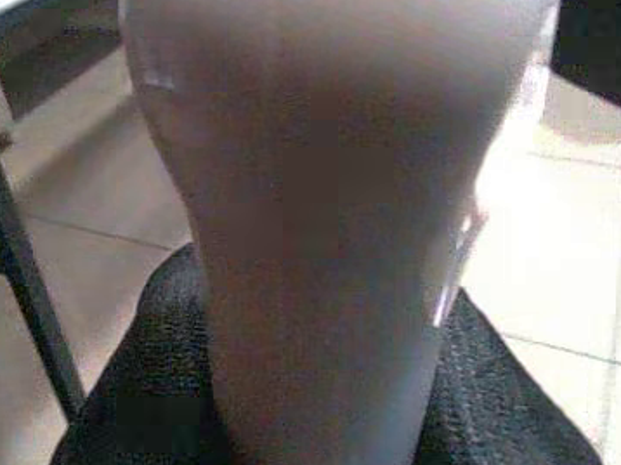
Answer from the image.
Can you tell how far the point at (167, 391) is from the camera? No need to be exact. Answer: Depth: 6 cm.
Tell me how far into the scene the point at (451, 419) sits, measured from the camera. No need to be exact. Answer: That's 6 cm.
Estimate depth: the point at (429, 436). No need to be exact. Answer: The point at (429, 436) sits about 7 cm away.
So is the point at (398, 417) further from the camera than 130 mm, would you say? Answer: no
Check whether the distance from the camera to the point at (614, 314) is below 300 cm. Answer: yes
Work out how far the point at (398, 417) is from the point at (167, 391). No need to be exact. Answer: 2 cm
